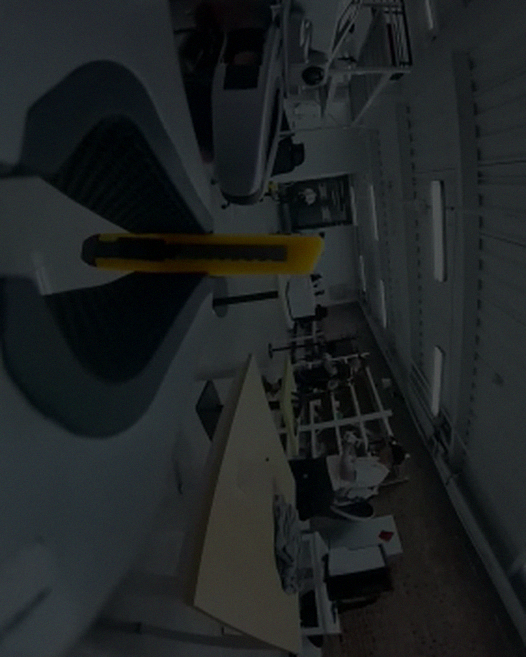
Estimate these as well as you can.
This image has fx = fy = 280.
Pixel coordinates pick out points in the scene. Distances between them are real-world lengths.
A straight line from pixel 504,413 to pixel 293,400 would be 2.5 metres long.
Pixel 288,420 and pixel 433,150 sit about 3.9 metres from each other.
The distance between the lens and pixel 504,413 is 2.5 metres.
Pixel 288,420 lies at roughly 2.3 metres from the camera.
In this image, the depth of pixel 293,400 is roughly 2.5 metres.
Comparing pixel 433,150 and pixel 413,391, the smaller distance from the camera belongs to pixel 433,150.
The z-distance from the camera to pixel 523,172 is 1.4 metres.
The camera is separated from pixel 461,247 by 2.5 metres.
